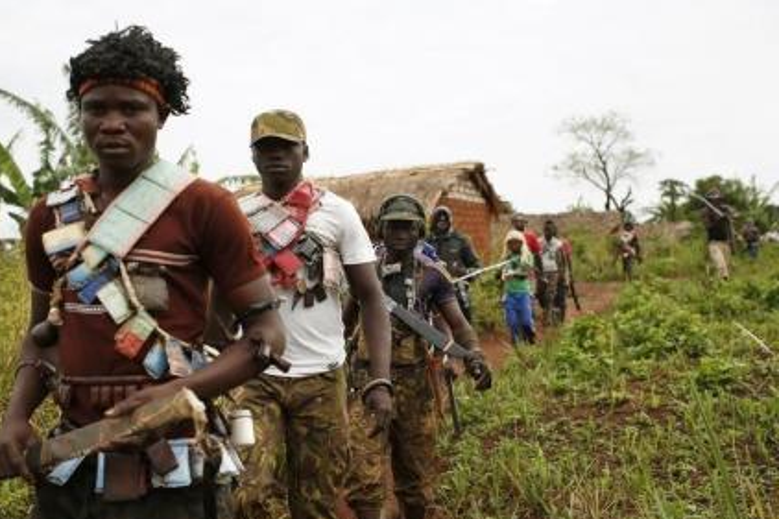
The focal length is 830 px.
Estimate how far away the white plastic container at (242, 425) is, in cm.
211.9
